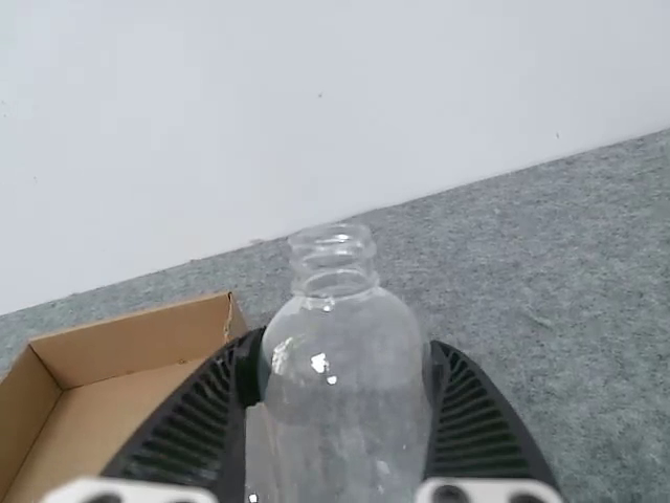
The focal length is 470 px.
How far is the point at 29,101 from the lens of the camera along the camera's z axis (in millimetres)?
415

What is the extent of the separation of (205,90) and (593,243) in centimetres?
34.3

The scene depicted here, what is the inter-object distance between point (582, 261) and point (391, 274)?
136 mm

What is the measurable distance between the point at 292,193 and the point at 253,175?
0.042 m

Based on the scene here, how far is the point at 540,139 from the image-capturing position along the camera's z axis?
0.473m

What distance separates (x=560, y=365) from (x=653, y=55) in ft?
1.151

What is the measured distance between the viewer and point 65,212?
470mm

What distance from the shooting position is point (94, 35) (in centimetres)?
39.5

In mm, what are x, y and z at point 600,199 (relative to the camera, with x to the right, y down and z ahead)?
(208, -43, 386)

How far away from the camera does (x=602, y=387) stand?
0.249m

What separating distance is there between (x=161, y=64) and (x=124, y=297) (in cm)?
23.2

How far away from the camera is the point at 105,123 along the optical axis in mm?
430

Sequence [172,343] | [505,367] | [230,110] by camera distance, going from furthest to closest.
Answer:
[230,110] → [172,343] → [505,367]

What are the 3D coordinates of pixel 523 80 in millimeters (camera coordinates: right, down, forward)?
(168, -161, 443)

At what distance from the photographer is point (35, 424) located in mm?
328

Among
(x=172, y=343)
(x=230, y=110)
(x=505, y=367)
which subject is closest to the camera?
(x=505, y=367)

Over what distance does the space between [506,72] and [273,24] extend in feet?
0.704

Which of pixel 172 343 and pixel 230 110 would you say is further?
pixel 230 110

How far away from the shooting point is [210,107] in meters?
0.430

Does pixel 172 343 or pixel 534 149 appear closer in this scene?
pixel 172 343

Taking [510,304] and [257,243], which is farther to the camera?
[257,243]

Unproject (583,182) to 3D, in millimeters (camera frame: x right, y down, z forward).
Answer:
(208, -61, 413)

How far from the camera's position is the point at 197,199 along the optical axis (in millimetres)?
474
